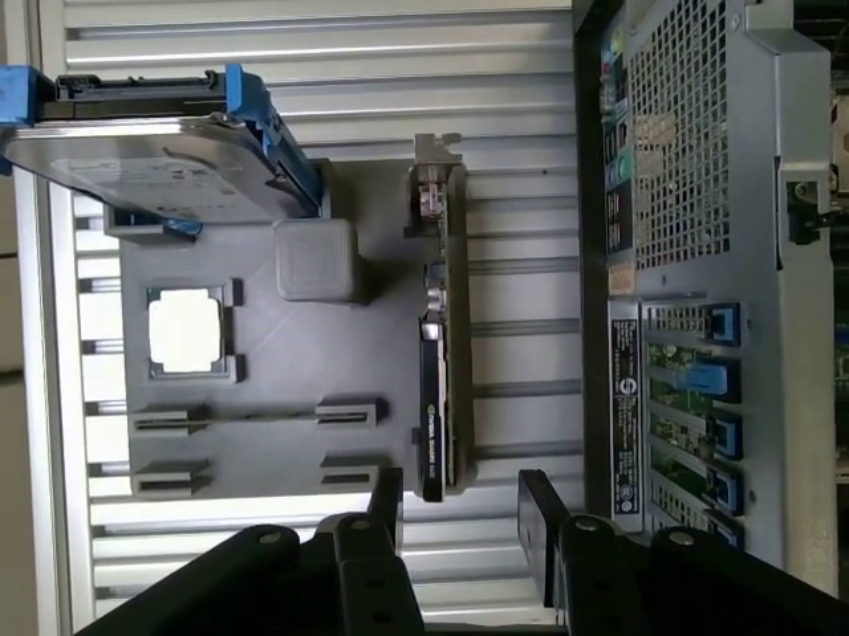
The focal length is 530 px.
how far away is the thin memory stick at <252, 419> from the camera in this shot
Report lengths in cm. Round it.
33 cm.
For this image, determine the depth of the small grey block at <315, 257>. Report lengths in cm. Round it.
19 cm.
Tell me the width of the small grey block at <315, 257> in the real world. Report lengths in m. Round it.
0.03 m.
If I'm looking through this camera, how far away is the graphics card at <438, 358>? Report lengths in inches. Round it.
10 in.
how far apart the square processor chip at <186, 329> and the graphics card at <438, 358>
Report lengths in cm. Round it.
16 cm.
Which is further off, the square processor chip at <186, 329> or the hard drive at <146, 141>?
The square processor chip.
